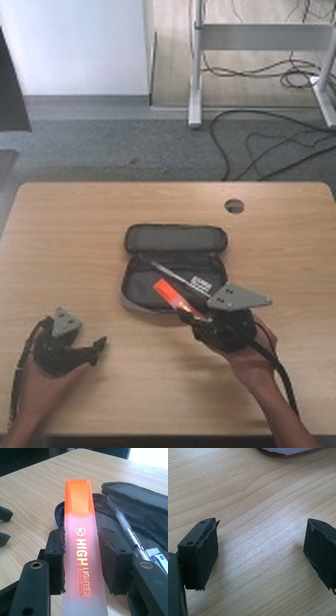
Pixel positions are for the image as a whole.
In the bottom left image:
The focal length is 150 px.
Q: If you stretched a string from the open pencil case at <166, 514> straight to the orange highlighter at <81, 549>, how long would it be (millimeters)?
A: The actual distance between the open pencil case at <166, 514> and the orange highlighter at <81, 549> is close to 192 mm.
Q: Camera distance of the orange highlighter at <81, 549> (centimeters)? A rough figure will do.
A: The orange highlighter at <81, 549> sits 9 cm from the camera.
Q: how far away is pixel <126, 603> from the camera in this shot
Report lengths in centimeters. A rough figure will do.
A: The camera is separated from pixel <126, 603> by 18 cm.
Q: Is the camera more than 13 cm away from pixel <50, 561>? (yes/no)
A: no
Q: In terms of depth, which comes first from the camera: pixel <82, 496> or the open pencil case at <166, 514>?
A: Comparing pixel <82, 496> with the open pencil case at <166, 514>, the nearer to the camera is pixel <82, 496>.
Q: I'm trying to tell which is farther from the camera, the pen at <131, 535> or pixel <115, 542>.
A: In this photo, of the pen at <131, 535> and pixel <115, 542>, the more distant one is the pen at <131, 535>.
